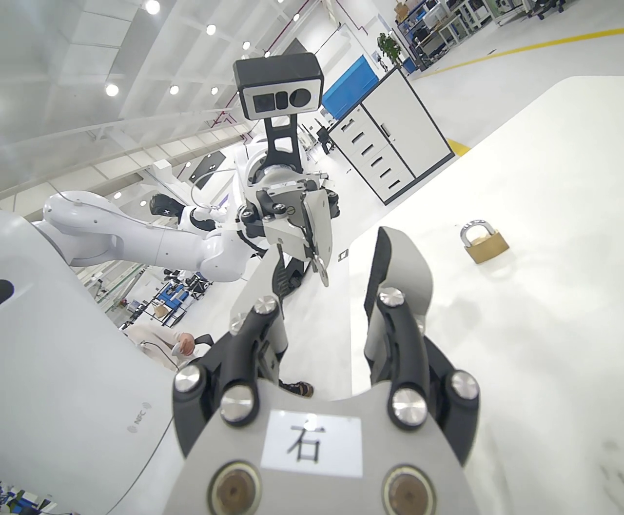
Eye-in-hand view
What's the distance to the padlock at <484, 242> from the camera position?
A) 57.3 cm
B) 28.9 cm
B) 28.9 cm
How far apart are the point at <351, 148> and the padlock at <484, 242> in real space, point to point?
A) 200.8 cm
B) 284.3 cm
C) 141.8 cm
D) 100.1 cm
A) 200.8 cm
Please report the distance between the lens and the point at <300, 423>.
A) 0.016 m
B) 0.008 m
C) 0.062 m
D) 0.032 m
C) 0.062 m
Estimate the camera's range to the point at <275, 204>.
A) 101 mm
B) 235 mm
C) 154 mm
B) 235 mm
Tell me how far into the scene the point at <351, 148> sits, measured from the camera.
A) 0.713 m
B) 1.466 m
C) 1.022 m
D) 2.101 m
D) 2.101 m
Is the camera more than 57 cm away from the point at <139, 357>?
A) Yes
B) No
B) No
